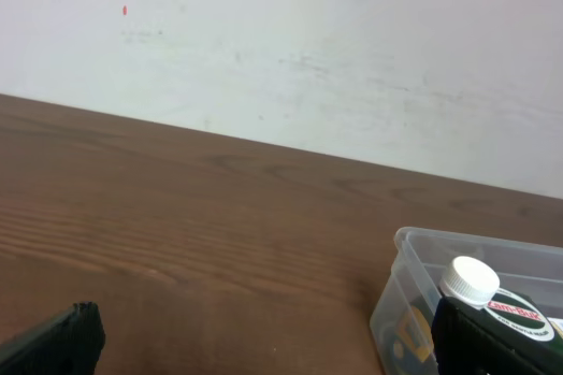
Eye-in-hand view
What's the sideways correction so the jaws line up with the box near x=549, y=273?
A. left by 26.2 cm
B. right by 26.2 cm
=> B
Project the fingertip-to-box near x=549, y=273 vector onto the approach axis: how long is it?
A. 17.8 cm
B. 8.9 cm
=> A
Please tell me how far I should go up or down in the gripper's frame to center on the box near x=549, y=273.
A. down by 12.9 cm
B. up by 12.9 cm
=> A
